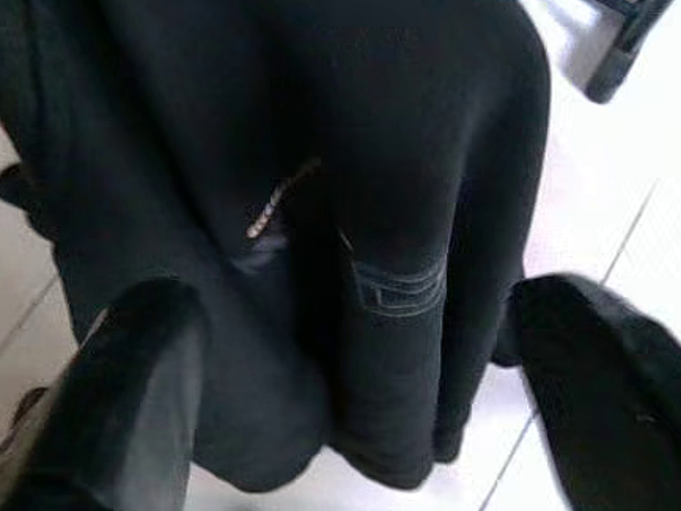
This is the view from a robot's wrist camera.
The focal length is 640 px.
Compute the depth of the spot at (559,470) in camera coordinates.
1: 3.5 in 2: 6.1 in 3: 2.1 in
1
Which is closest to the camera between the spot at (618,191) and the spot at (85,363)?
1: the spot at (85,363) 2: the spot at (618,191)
1
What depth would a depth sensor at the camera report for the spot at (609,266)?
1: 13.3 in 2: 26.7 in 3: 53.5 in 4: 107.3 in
2
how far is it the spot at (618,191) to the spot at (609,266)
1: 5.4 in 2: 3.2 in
2
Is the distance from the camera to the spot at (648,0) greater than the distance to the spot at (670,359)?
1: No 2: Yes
2
